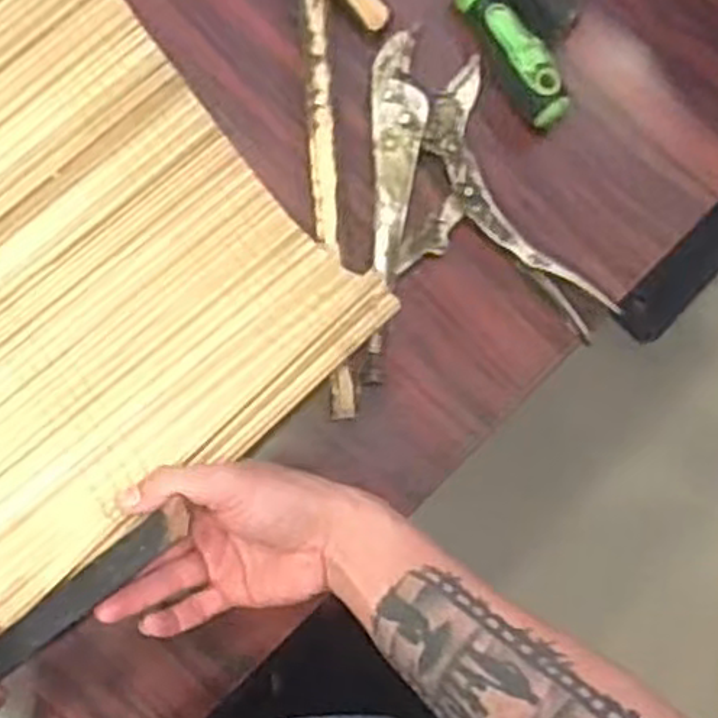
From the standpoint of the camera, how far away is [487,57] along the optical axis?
0.662m

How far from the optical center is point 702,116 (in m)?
0.689

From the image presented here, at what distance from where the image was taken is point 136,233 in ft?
2.014

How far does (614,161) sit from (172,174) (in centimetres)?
29.0

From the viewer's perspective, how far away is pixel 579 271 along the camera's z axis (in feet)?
2.131

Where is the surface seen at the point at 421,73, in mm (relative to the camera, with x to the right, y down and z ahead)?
(36, -177, 651)

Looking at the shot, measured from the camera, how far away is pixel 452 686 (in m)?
0.418

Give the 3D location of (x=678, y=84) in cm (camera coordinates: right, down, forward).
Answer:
(20.4, -17.2, 69.2)

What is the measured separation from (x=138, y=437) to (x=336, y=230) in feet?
0.612

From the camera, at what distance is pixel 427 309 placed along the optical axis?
63.6cm

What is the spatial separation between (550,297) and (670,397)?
2.923 ft

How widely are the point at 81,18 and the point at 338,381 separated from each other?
0.933 feet

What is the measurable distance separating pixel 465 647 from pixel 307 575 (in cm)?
9.6

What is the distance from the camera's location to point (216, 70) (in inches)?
25.21

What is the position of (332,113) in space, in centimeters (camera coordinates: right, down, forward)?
(-2.1, -14.8, 62.4)

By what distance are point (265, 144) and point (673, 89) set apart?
0.275 meters

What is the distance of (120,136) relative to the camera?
62.2 centimetres

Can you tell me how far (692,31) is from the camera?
0.699m
